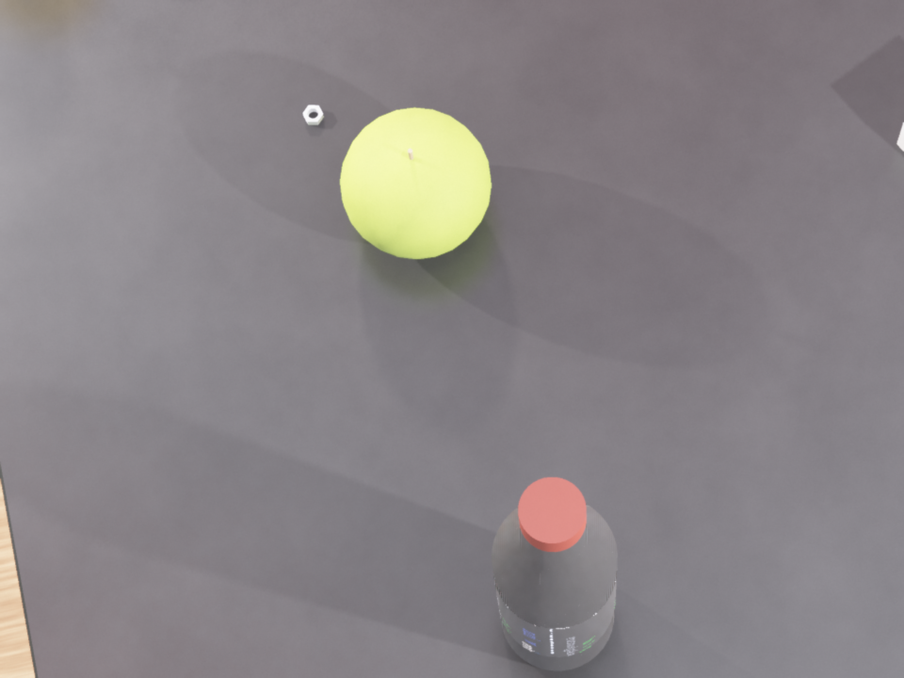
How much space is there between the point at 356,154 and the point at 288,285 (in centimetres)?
9.2

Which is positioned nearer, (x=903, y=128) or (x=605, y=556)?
(x=605, y=556)

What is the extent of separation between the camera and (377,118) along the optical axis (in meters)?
1.411

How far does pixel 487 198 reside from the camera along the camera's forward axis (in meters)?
1.347

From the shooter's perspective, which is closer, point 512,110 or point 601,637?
point 601,637

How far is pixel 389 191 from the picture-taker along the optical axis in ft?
4.335

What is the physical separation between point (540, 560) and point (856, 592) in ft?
0.832

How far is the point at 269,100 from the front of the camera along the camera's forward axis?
4.652 feet

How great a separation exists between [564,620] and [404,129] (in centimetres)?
29.6

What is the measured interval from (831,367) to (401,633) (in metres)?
0.273

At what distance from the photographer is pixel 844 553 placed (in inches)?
52.05

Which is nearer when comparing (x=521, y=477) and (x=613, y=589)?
(x=613, y=589)

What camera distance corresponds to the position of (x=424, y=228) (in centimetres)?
132.7

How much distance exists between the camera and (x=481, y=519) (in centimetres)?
133.8

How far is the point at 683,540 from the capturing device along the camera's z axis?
1329mm

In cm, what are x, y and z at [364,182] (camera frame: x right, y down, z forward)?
(-4.6, -8.3, 132.8)

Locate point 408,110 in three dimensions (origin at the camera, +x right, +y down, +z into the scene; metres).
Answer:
(-0.024, -0.123, 1.346)
